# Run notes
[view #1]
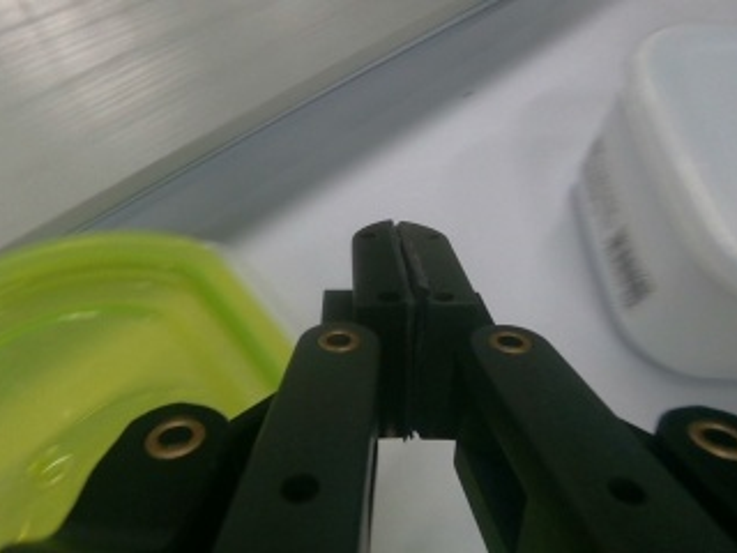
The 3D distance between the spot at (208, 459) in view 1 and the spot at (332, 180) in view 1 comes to 6.6 inches.
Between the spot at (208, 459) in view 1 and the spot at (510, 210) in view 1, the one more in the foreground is the spot at (208, 459) in view 1.
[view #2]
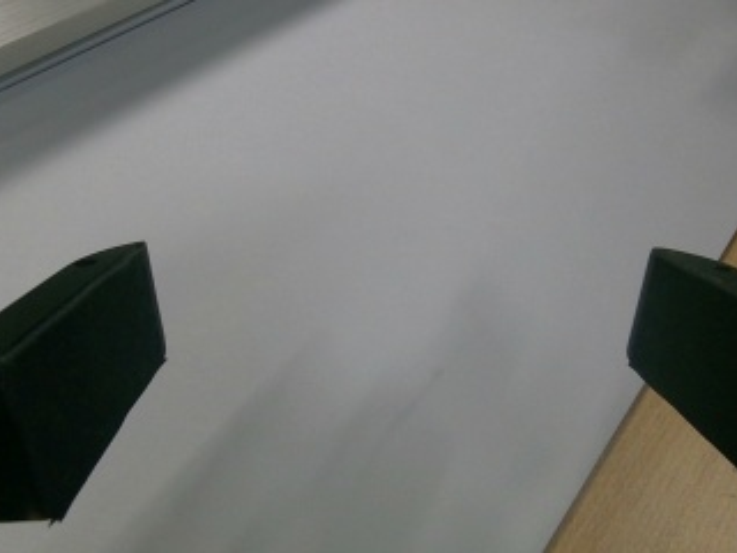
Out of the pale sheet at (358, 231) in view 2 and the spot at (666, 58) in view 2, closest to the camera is the pale sheet at (358, 231) in view 2.
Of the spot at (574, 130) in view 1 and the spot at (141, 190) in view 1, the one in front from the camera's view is the spot at (141, 190) in view 1.
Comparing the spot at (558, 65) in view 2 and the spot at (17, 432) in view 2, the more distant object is the spot at (558, 65) in view 2.
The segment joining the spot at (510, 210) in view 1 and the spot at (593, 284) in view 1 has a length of 1.7 inches.
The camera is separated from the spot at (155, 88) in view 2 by 7.7 inches.
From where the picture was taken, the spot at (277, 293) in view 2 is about 5.8 inches away.
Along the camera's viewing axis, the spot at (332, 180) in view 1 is 8.4 inches out.
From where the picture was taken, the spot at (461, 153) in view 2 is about 7.4 inches away.
